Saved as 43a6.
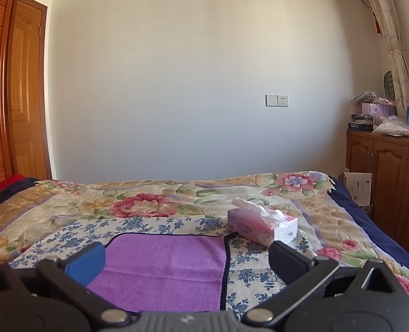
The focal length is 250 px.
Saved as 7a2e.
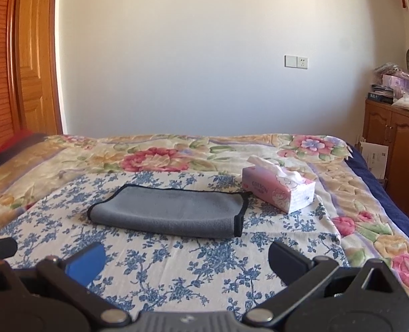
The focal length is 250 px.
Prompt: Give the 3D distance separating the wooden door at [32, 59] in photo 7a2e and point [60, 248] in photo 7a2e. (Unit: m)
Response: roughly 1.83 m

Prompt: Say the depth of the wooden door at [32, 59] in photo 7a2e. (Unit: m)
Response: roughly 1.45 m

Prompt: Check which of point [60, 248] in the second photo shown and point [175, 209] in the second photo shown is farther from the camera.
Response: point [175, 209] in the second photo shown

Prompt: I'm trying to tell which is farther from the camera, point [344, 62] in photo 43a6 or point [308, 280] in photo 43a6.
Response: point [344, 62] in photo 43a6

